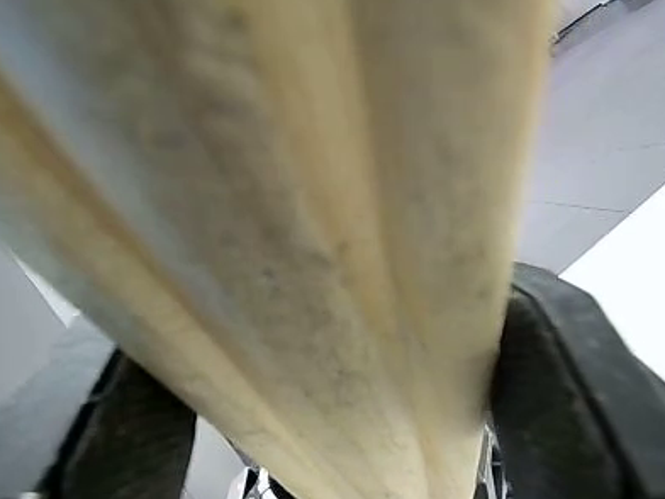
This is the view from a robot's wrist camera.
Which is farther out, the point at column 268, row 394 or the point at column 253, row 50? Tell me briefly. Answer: The point at column 268, row 394 is the farther one.
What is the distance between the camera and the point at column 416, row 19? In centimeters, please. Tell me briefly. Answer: Approximately 3.7 centimeters.
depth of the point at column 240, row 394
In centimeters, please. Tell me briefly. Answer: 6.7 centimeters from the camera.
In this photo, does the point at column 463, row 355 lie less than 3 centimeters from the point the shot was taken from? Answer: no
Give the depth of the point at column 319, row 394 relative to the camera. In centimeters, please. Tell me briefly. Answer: 6.7 centimeters, roughly.
